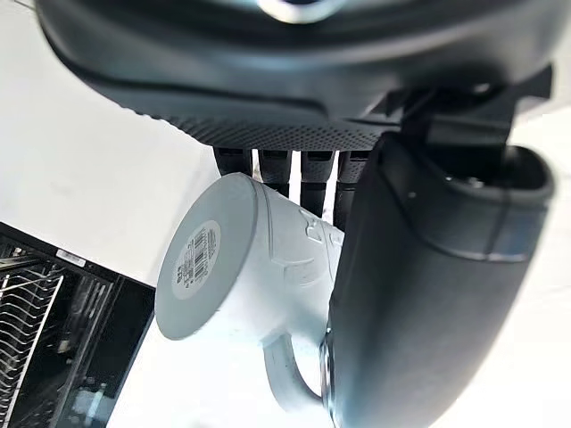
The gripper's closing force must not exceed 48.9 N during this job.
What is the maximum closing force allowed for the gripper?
The maximum closing force allowed is 48.9 N.
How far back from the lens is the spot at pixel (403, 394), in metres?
~0.060 m
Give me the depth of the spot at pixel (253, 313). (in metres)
~0.086 m
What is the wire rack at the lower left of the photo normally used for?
It is normally used for holding items such as dishes in place.
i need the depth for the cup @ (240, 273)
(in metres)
~0.082 m
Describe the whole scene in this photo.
A black robotic gripper fills the top and right of the view, with a pale grey mug tilted so that its base and round barcode sticker face the camera. Behind it is a bright white surface, and at the lower left is a dark-edged compartment with a wire rack inside.
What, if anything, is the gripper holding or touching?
The gripper appears to be holding a pale grey mug between its black fingers.
